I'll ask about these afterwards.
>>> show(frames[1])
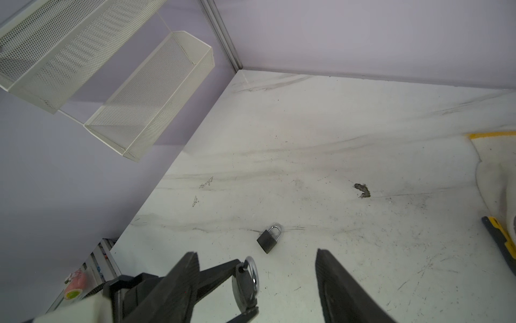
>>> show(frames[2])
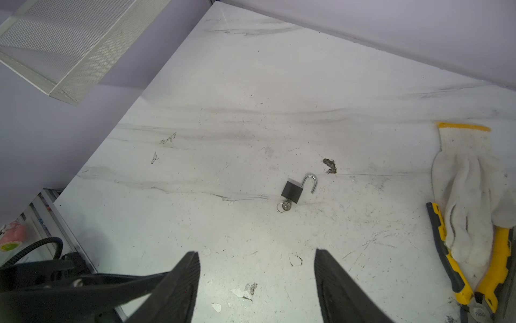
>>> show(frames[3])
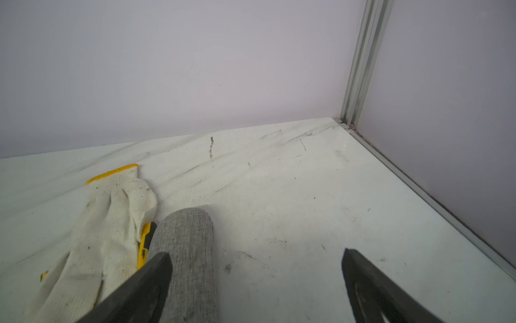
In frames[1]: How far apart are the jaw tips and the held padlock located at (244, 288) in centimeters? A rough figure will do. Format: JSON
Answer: {"value_cm": 8}
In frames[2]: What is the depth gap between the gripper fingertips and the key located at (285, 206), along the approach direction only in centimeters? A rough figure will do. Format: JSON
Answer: {"value_cm": 20}
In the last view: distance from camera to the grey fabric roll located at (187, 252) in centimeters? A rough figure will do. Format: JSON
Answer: {"value_cm": 16}
